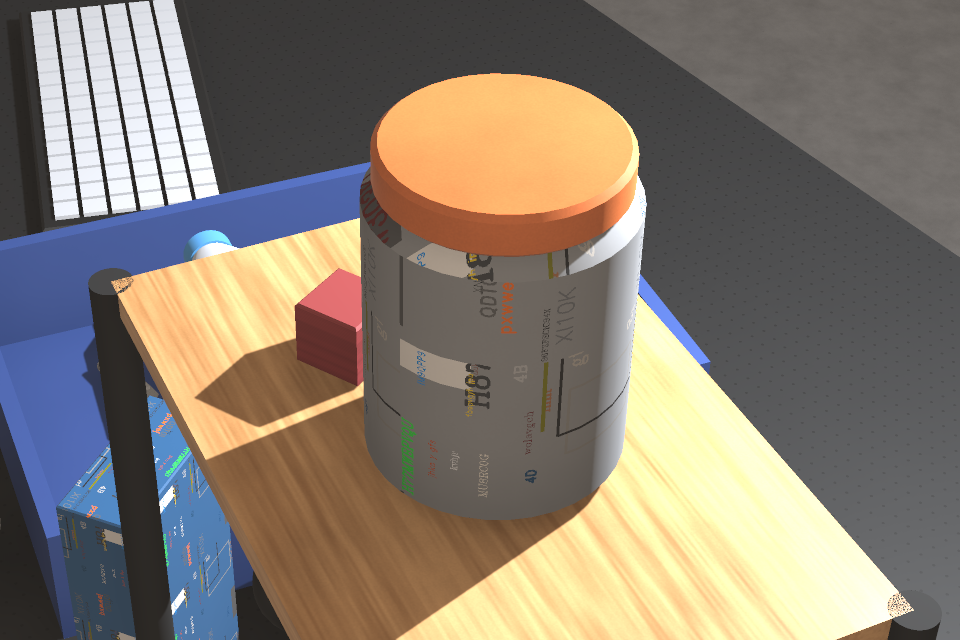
**Question:** Find the distance between the cube located at (332, 327) and the camera. (in cm) Number only.
**Answer:** 65.2

**Question:** Relative to the camera, is point (18, 579) nearer than the jar located at (499, 293)? (Y/N)
**Answer:** N

**Question:** Tell me whether point (85, 346) is closer to the camera than point (185, 502). (Y/N)
**Answer:** N

**Question:** i need the depth for point (311, 214)
(in cm) Number only.
**Answer:** 122.0

**Question:** i need the depth for point (230, 238)
(in cm) Number only.
**Answer:** 120.5

